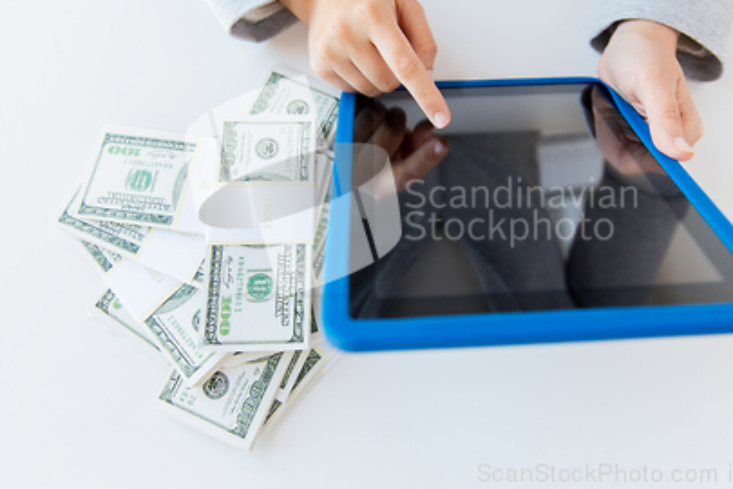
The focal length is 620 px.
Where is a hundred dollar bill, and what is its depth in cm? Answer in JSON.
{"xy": [138, 243], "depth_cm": 44.3}
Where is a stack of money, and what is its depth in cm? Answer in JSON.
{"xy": [218, 250], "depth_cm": 42.7}
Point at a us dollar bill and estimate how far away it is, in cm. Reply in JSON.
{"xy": [228, 399], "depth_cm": 39.8}
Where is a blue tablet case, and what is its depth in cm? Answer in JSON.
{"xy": [540, 319], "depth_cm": 30.4}
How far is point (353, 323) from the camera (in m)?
0.31
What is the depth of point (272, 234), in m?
0.43
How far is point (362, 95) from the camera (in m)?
0.46
